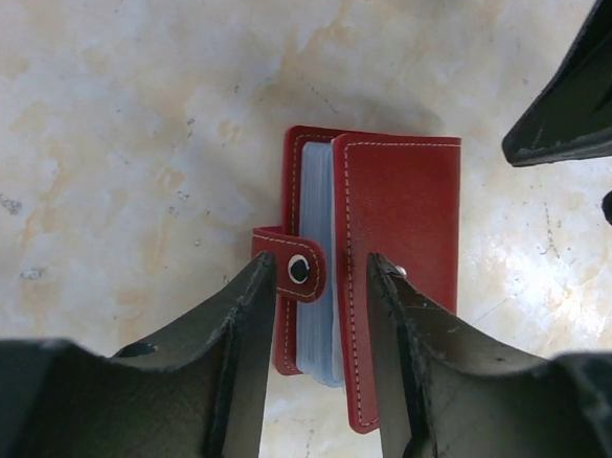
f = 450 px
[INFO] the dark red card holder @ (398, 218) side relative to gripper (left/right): right
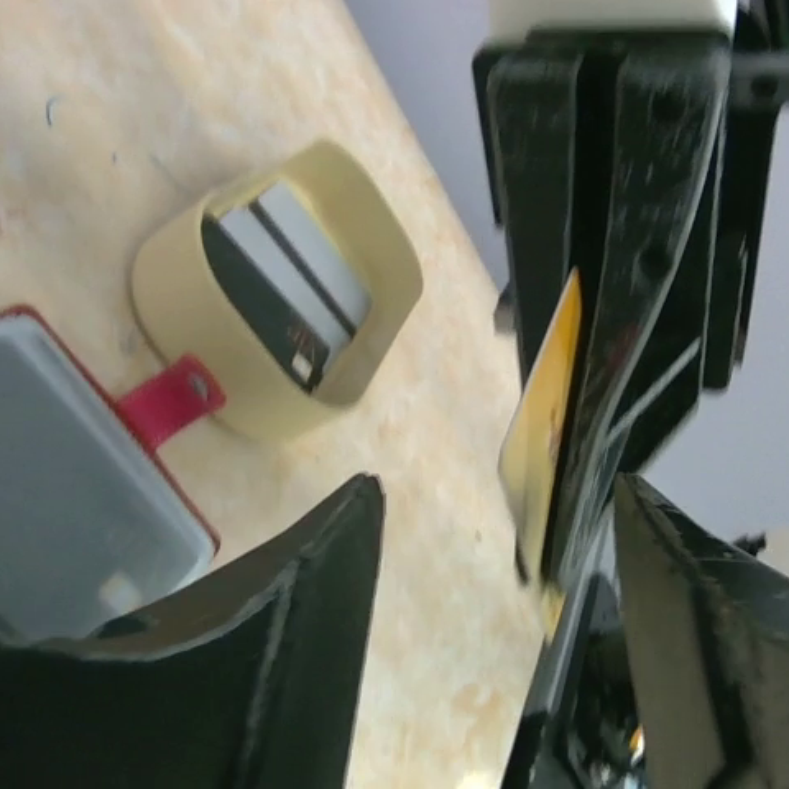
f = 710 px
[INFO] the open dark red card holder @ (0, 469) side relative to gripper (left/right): left
